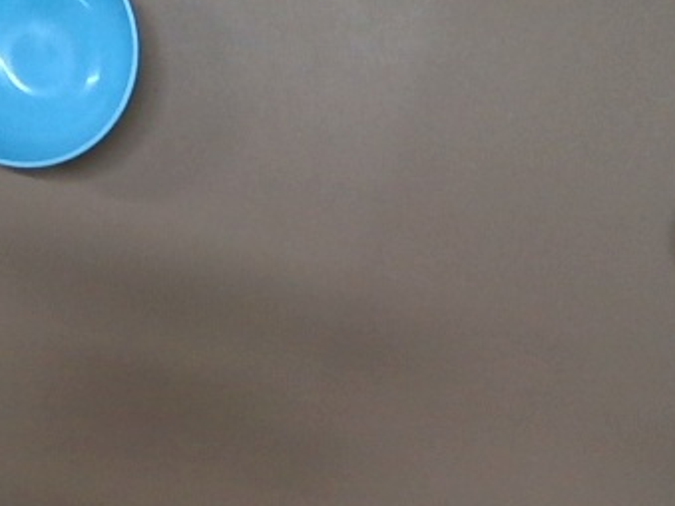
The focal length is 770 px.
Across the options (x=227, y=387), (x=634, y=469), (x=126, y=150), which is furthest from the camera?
(x=634, y=469)

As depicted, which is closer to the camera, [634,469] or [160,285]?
[160,285]

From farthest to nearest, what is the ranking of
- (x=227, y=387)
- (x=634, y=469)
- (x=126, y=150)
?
(x=634, y=469) > (x=227, y=387) > (x=126, y=150)

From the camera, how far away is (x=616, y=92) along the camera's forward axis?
0.521 m

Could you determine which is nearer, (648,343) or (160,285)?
(160,285)

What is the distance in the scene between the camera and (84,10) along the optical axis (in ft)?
1.508

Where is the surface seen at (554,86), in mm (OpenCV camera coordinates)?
(133, -102, 516)

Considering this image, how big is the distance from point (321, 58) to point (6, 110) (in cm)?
19.9

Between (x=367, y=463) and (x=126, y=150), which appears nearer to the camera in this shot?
(x=126, y=150)

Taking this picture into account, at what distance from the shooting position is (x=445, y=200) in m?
0.520

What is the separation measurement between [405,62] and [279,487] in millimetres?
298

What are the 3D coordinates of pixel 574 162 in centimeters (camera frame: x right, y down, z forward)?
(14.9, -5.6, 52.5)

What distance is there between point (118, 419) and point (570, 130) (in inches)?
13.95

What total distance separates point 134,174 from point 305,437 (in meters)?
0.215

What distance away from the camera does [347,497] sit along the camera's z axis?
1.790 feet

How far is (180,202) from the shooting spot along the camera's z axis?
1.643 feet

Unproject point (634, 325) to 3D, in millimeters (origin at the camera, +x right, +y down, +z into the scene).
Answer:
(197, 51, 548)

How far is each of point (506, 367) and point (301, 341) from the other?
14.2 centimetres

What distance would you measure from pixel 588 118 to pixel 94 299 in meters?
0.340

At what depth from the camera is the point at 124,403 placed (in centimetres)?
51.7

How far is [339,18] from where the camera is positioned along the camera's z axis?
1.623 ft

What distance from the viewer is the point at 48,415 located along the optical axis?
0.512 m

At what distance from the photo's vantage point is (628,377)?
1.815 feet
